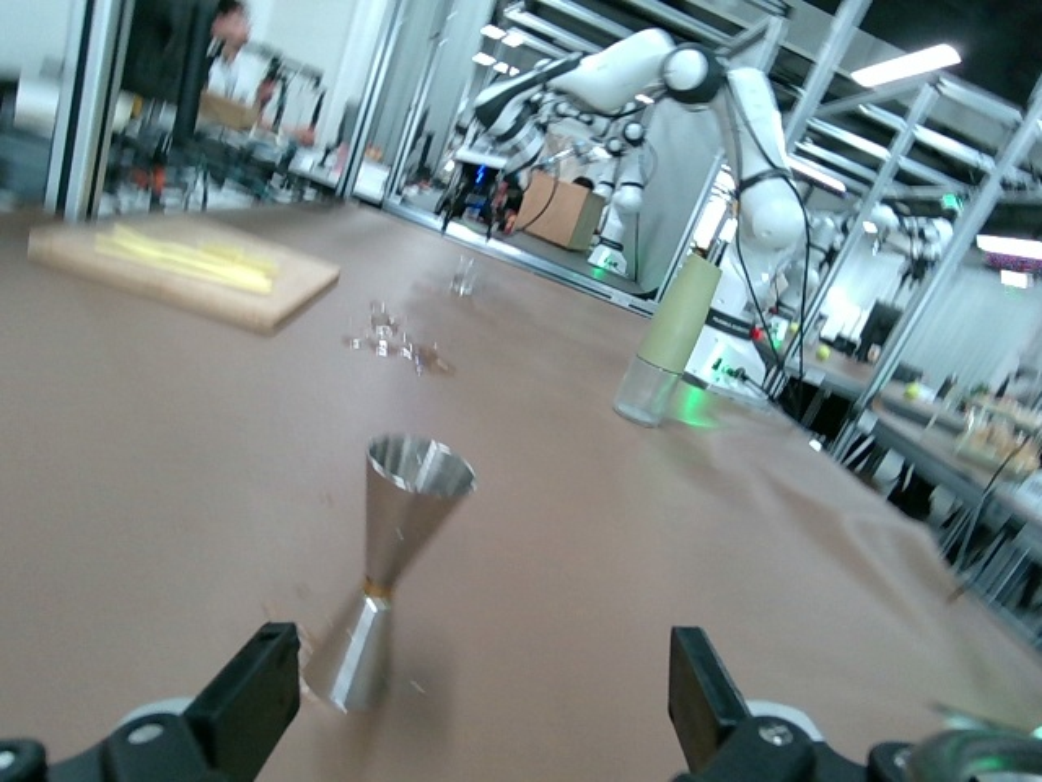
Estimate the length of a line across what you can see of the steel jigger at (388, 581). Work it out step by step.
Real size ≈ 12.6 cm
Edge pixels: (352, 710), (429, 439)
Size in the image = √((429 - 352)² + (710 - 439)²) = 282 px
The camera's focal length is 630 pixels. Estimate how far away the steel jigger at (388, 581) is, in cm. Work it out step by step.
Distance from the camera = focal length · real size / size in the image = 630 · 12.6 / 282 = 28.1 cm
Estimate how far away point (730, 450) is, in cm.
92.5
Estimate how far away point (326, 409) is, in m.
0.546
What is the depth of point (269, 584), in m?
0.331
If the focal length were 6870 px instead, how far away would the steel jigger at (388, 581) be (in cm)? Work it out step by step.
Distance from the camera = focal length · real size / size in the image = 6870 · 12.6 / 282 = 307.0 cm
